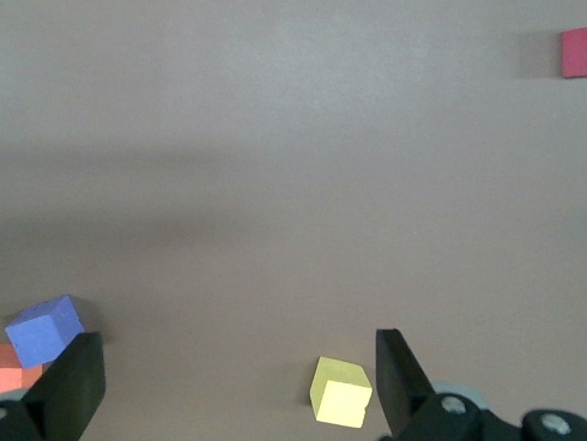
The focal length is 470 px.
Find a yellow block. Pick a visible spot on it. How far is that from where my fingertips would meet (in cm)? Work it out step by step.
Where the fingertips would meet: at (240, 338), depth ≈ 16.4 cm
Yellow block: at (340, 392), depth ≈ 59.7 cm
Forward = object depth - fingertip depth = 59.7 - 16.4 = 43.3 cm
Right of the fingertips ≈ 10.1 cm
Down from the fingertips ≈ 22.9 cm
Straight-line distance = sqrt(forward^2 + right^2 + down^2) = sqrt(43.3^2 + 10.1^2 + 22.9^2) = 50.0 cm
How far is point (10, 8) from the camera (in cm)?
55.9
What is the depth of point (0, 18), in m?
0.56
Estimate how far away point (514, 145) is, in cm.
62.1
